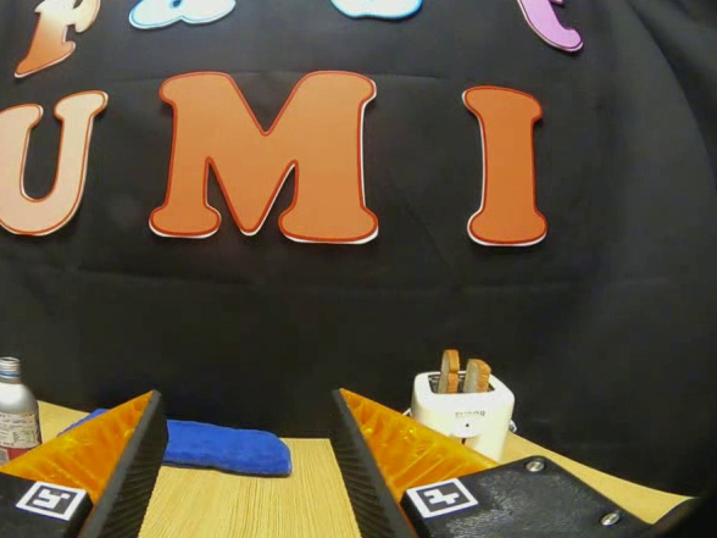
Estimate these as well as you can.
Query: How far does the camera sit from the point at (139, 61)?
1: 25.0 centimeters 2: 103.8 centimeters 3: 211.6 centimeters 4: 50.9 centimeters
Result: 4
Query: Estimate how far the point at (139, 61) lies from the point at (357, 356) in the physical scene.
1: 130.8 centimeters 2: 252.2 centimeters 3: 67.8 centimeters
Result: 3
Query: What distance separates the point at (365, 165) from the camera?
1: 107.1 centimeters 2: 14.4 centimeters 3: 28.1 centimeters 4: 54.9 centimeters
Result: 4
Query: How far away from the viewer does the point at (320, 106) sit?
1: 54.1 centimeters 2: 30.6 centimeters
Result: 1
